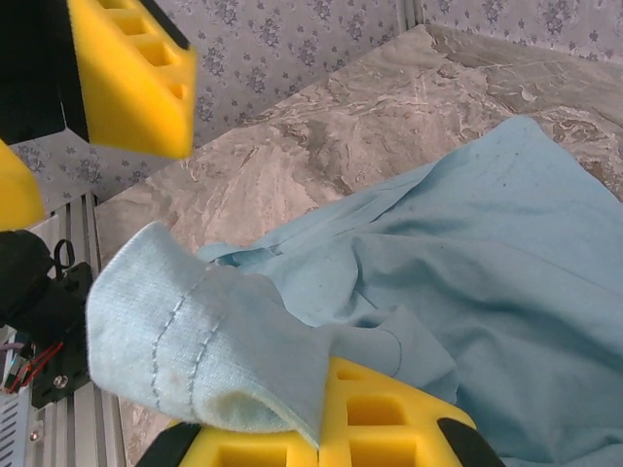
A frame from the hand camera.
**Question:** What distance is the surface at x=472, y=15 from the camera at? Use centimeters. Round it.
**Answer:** 66 cm

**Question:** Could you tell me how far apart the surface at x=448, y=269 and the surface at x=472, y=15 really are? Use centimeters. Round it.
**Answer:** 57 cm

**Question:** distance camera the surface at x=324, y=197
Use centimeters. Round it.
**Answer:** 48 cm

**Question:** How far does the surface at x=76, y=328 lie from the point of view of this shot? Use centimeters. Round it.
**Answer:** 44 cm

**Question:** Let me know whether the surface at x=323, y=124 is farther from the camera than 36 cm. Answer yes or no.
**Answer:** yes

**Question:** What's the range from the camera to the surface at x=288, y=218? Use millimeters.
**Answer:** 475 mm

